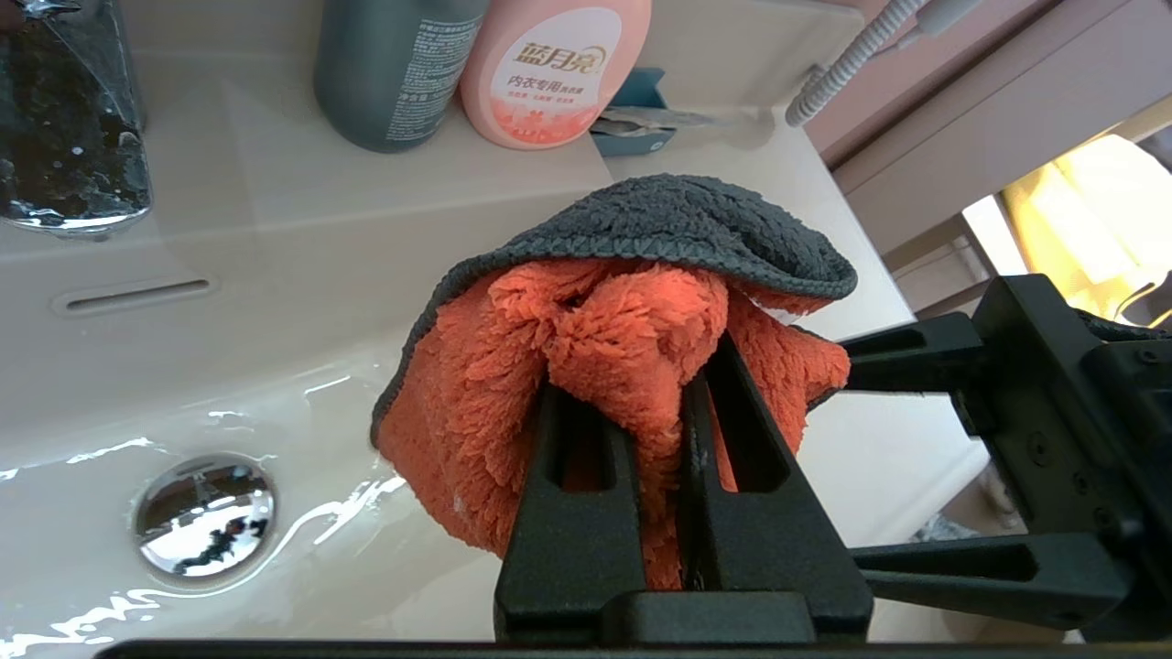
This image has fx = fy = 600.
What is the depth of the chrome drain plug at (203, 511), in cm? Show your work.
Real size ≈ 7.2 cm
Endpoints: (199, 459), (210, 577)
Apparent size = √((210 − 199)² + (577 − 459)²) = 119 px
Depth = focal length × real size / apparent size = 600 × 7.2 / 119 = 36.3 cm
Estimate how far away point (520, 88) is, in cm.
36.3
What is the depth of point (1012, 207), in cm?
93.7
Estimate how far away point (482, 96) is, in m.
0.366
